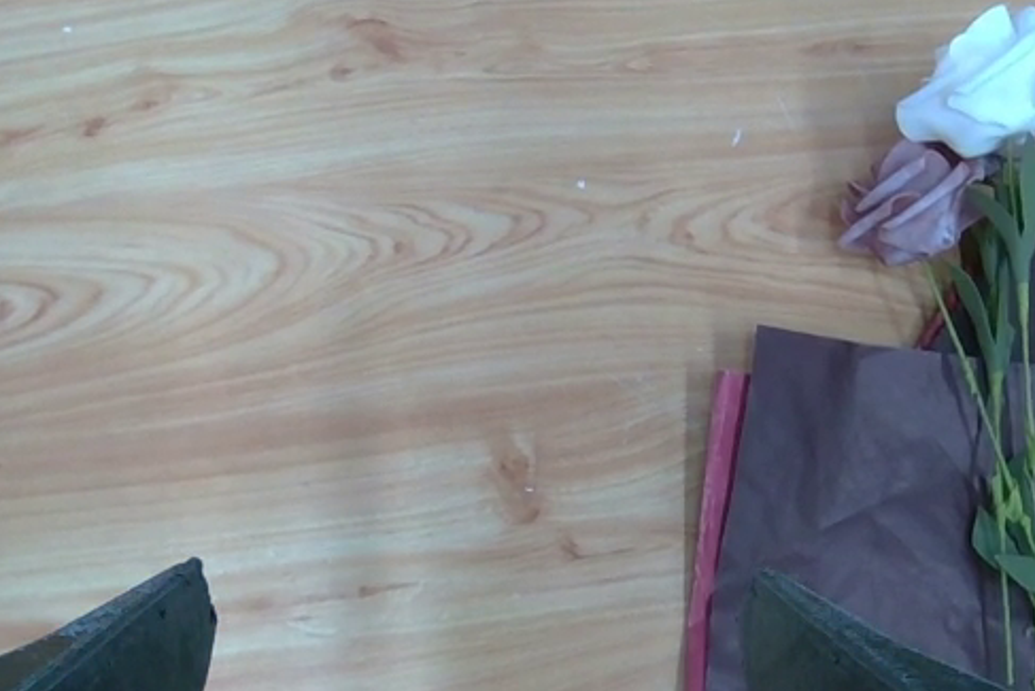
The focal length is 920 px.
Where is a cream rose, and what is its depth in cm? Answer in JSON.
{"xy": [982, 103], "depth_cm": 29.5}
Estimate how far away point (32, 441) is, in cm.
33.3
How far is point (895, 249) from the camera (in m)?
0.325
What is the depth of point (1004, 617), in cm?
33.0
